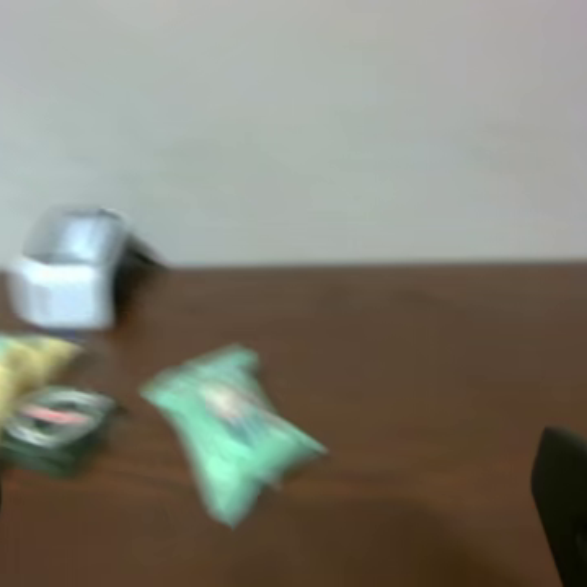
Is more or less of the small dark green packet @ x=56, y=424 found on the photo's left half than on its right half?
more
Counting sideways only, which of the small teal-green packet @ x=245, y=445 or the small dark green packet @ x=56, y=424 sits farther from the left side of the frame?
the small teal-green packet
